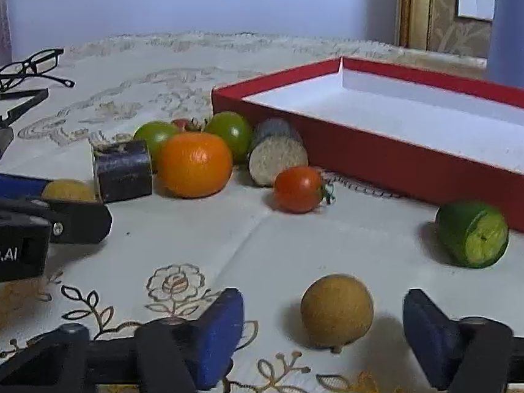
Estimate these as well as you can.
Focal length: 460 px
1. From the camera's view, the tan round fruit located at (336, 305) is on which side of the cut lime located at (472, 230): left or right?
left
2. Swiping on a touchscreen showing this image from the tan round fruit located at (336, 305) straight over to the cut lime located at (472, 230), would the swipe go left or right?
right
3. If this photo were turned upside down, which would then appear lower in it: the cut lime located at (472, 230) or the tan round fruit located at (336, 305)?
the cut lime
